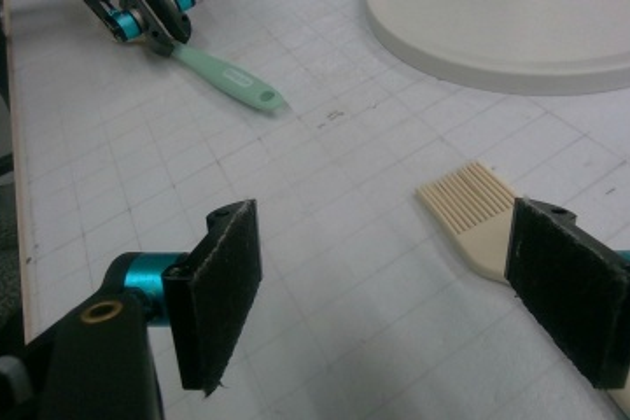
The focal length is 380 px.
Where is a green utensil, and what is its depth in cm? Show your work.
Location: (233, 81)
Edge pixels: (220, 90), (234, 66)
Apparent size = √((234 - 220)² + (90 - 66)²) = 28 px
Real size ≈ 1.7 cm
Distance = focal length × real size / apparent size = 380 × 1.7 / 28 = 23.1 cm
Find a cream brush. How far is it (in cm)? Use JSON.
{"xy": [468, 198], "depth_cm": 15.0}
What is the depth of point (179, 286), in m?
0.067
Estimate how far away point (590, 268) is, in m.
0.072
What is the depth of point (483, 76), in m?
0.186
